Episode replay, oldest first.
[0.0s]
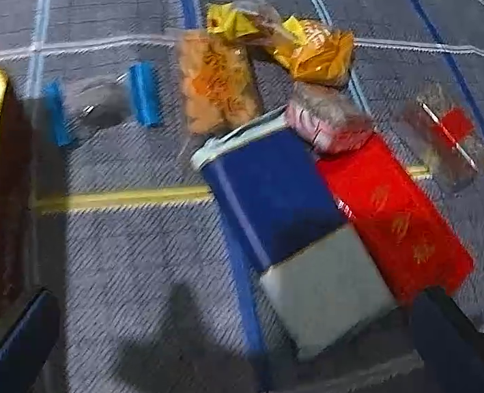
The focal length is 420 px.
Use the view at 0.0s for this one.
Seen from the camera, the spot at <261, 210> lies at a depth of 0.200 metres.
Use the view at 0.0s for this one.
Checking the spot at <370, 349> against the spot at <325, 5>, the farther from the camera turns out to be the spot at <325, 5>.
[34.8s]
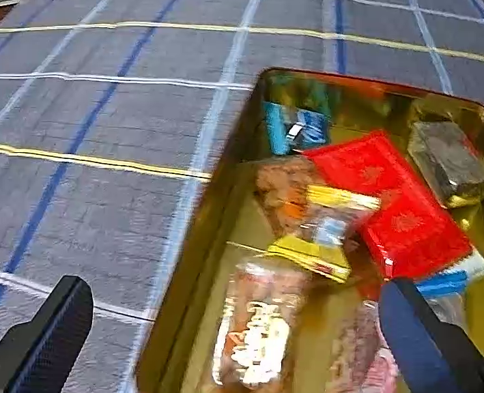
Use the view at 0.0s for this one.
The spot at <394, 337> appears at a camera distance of 0.209 metres.
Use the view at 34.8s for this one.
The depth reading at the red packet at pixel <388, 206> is 0.235 metres.
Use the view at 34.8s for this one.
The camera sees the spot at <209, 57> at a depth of 0.396 metres.
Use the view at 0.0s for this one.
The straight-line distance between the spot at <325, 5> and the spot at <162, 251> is 0.229 metres.
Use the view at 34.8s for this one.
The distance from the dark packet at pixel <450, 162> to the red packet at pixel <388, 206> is 0.066 metres.
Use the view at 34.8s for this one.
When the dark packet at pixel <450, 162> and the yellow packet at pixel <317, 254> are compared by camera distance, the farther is the dark packet.
